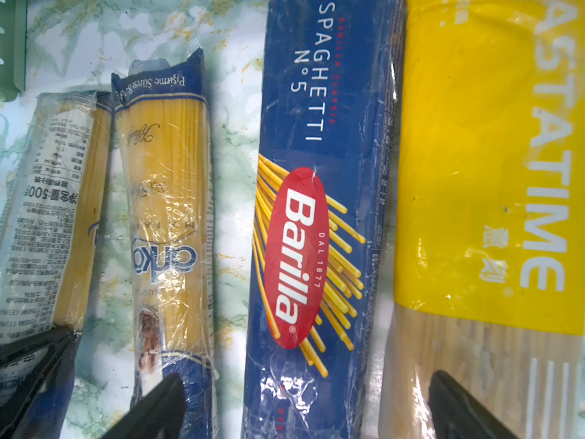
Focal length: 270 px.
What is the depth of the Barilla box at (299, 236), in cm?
14.0
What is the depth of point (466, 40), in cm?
11.9
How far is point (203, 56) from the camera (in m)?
0.189
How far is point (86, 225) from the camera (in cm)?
22.6
